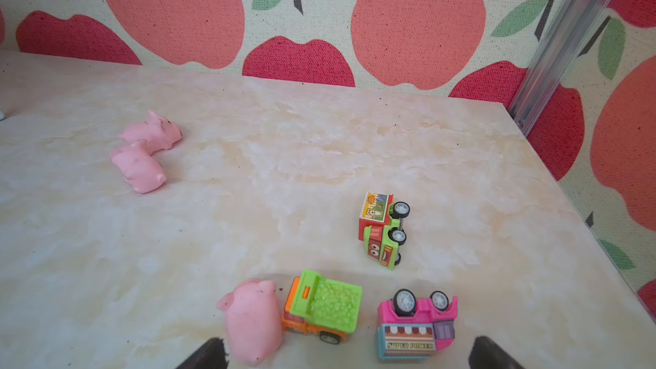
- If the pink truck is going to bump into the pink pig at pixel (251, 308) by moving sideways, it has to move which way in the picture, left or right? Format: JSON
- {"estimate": "left"}
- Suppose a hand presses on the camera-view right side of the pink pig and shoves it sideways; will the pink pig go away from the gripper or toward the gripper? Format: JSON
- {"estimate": "away from the gripper"}
